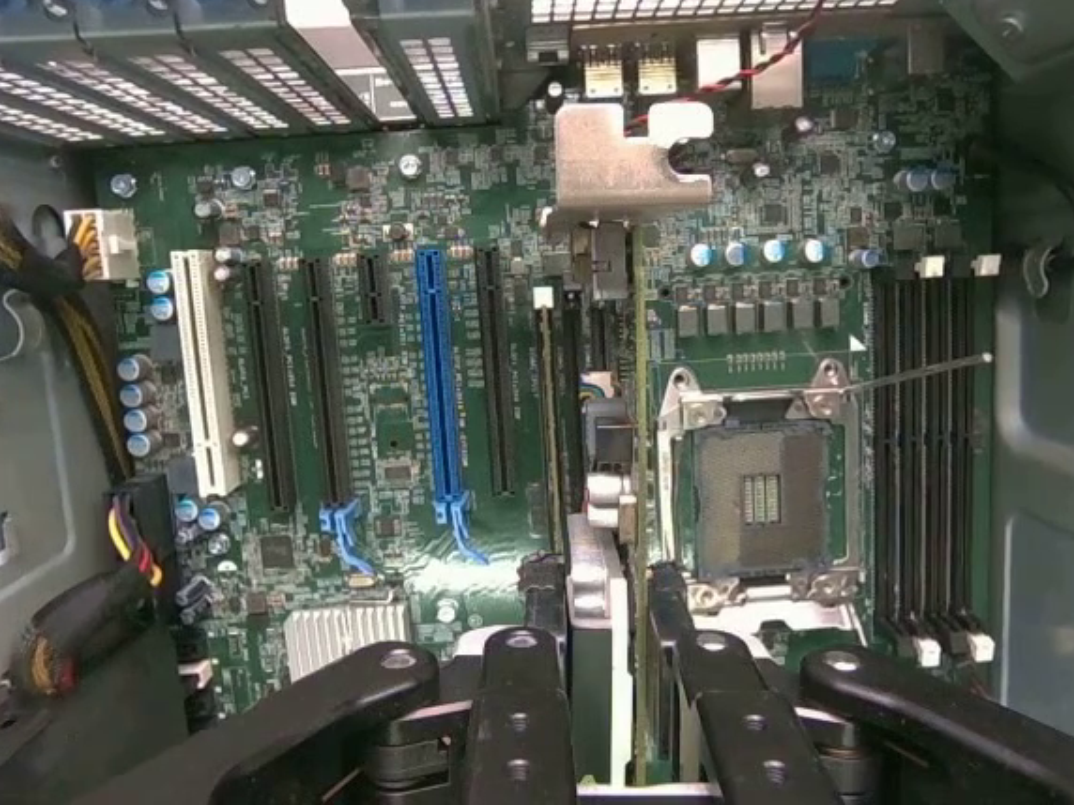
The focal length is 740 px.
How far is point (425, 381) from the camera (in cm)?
26.7
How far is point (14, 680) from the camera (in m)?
0.208
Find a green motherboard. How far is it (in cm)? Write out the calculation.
Position in the image: (398, 372)
Edge pixels: (146, 435), (991, 307)
Apparent span = √((991 - 146)² + (435 - 307)²) = 855 px
Real span ≈ 31.5 cm
Depth = focal length · real span / apparent span = 740 · 31.5 / 855 = 27.3 cm
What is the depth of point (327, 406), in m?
0.268
